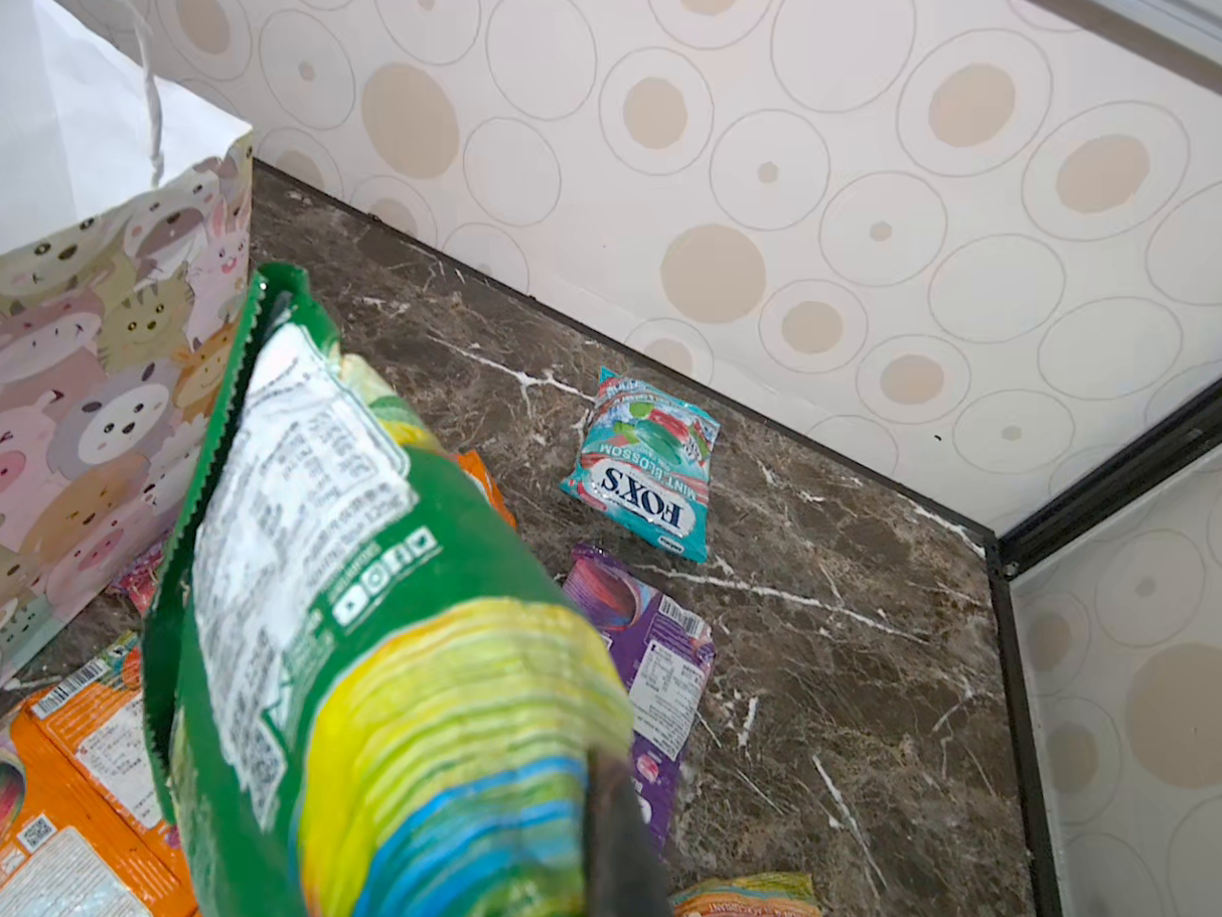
Operator: What distance is the orange packet at <32, 852> from the camera at?
(a) 15.5cm (b) 31.7cm (c) 64.9cm (d) 7.5cm
Robot: (b)
Operator: The teal packet at <642, 474> width?
(a) 6.5cm (b) 11.7cm
Robot: (b)
Operator: which one is more distant the teal packet at <642, 474> or the green packet at <380, 683>
(a) the teal packet (b) the green packet
Robot: (a)
